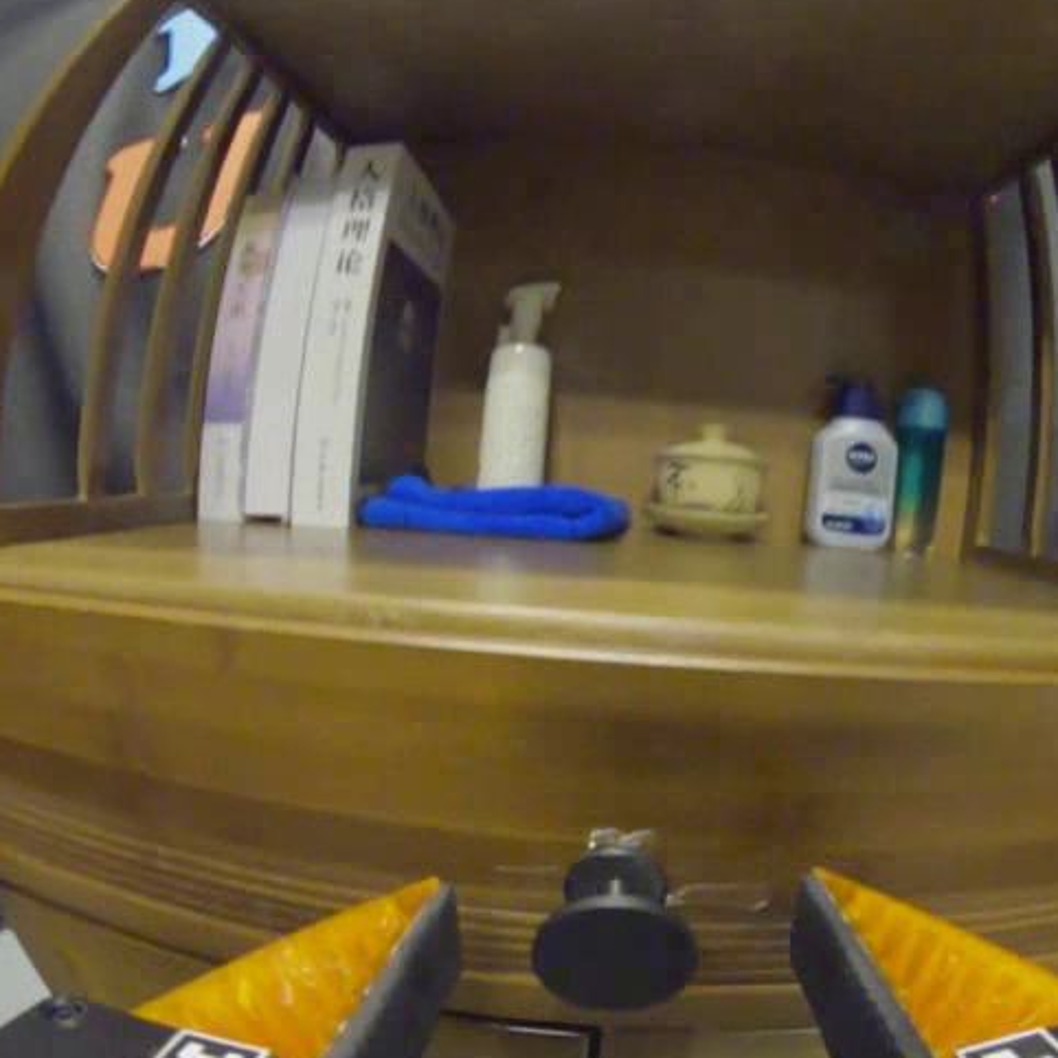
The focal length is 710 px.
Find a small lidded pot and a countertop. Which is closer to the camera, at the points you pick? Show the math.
Small lidded pot: pixel (707, 477), depth ~ 44.9 cm
Countertop: pixel (615, 604), depth ~ 20.2 cm
Depths: 20.2 < 44.9
Answer: countertop
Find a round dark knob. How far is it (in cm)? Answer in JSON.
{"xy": [615, 942], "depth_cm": 14.1}
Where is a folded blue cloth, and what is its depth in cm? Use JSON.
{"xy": [494, 512], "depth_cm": 38.5}
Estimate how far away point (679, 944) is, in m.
0.141
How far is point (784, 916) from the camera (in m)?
0.190
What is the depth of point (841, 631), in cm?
19.0
